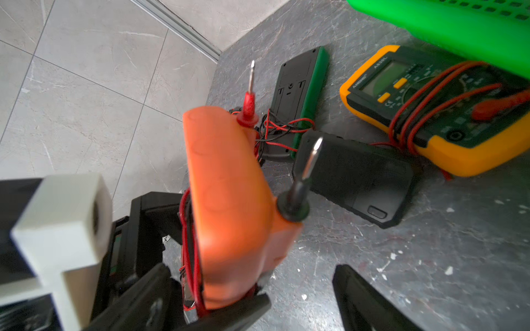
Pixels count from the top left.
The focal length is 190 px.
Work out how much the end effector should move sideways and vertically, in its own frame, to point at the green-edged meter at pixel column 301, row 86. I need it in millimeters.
right by 67 mm, up by 63 mm
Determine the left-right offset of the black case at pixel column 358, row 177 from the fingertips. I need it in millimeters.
right by 97 mm
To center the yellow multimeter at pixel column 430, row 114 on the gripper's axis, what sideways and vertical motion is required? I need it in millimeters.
right by 130 mm, up by 58 mm
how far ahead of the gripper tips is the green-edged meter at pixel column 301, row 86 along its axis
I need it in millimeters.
238 mm
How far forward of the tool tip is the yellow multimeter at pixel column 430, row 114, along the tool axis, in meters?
0.08 m
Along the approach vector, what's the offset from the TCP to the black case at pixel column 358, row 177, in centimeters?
9 cm
